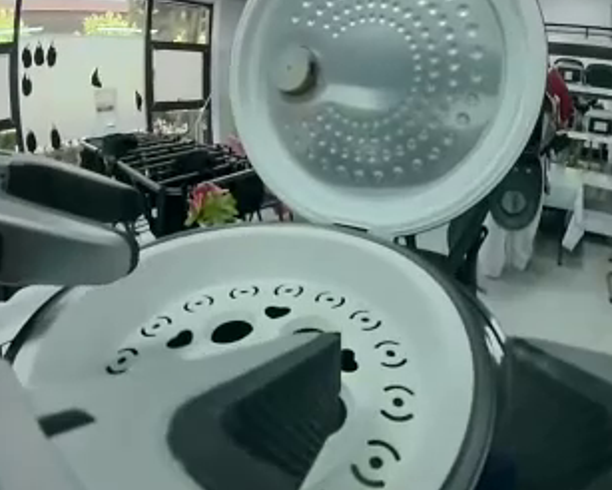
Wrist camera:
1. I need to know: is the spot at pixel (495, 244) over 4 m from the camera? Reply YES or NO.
NO
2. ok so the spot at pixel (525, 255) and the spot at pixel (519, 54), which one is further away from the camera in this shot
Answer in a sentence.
That's the spot at pixel (525, 255).
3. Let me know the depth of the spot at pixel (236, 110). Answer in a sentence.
I'd say 0.28 m.
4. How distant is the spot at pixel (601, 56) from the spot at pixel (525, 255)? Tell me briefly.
Best guess: 2.05 m.
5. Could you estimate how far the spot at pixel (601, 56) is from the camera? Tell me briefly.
1.44 m.
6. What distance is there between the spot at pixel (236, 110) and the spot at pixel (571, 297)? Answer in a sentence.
They're about 2.17 m apart.
